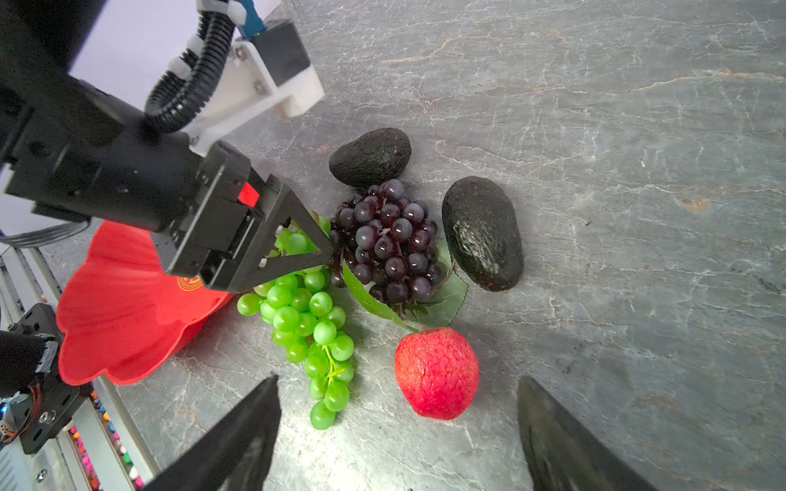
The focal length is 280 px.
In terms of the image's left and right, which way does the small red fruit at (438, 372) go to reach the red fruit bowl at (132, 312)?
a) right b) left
b

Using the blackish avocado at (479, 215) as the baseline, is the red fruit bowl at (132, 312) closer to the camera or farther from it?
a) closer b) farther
b

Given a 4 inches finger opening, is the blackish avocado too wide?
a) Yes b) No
b

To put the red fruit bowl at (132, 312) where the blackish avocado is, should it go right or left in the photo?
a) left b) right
b

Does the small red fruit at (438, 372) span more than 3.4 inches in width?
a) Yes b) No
b

